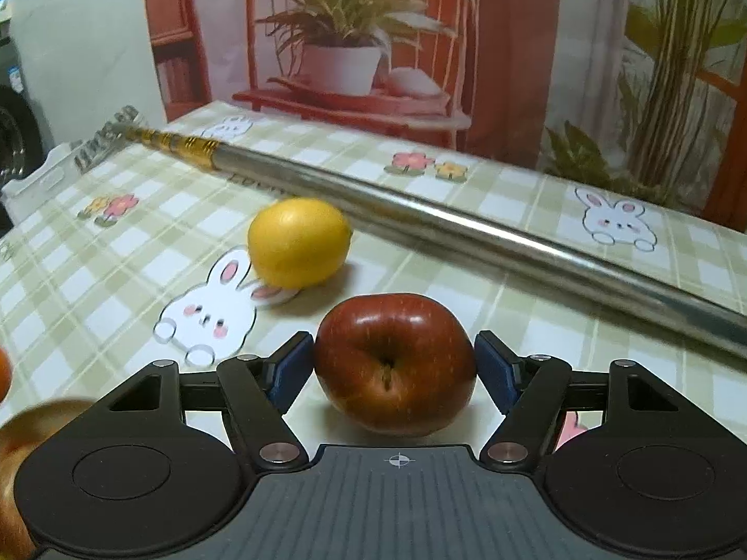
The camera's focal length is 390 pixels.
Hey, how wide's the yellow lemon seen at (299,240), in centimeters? Best guess: 6.2 cm.
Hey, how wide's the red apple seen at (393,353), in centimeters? Best guess: 5.7 cm.
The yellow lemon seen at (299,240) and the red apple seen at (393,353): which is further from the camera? It's the yellow lemon.
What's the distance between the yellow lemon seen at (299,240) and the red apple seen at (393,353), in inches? 4.2 in
